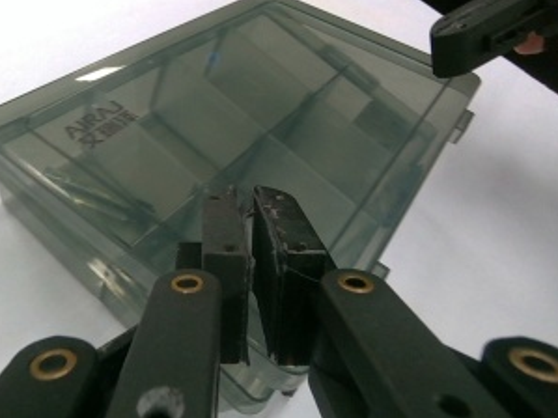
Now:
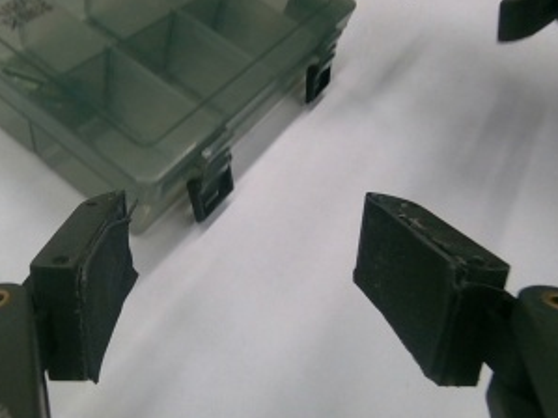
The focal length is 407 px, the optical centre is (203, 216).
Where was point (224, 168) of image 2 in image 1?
hidden
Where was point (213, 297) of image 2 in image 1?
out of view
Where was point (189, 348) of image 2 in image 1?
out of view
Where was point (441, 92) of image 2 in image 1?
[509, 209]
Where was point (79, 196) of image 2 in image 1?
hidden
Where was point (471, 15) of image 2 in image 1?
[527, 117]
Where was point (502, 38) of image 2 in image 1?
moved
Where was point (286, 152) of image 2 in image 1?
hidden
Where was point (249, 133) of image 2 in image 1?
hidden
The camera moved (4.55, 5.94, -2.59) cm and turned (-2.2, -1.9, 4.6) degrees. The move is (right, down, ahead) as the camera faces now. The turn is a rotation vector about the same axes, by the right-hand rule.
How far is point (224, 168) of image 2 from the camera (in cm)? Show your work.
Match in image 1: hidden, so can't triangulate
Depth ≈ 18.4 cm
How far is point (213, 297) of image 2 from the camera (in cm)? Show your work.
Match in image 1: out of view, so can't triangulate
Depth ≈ 17.9 cm
